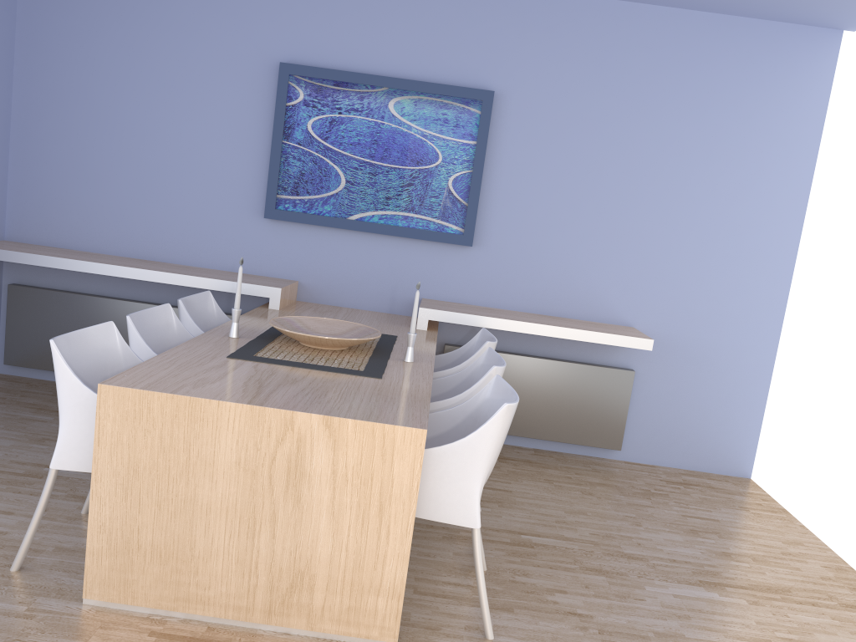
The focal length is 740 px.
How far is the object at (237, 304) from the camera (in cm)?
317.3
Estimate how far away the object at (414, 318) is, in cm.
316.5
